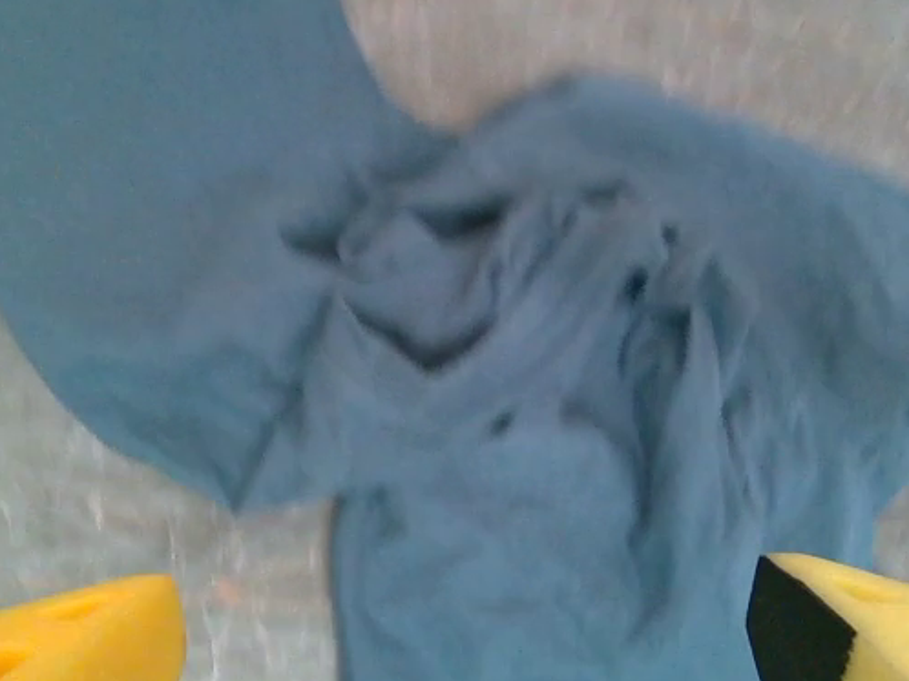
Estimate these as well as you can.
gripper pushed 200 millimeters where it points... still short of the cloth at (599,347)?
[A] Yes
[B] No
A
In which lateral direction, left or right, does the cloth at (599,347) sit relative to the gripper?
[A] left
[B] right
B
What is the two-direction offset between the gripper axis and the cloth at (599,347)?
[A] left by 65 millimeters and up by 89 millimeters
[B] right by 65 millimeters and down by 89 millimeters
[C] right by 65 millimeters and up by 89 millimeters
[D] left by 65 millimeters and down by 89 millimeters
B
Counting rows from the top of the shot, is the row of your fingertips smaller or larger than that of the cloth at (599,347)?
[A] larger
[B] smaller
A
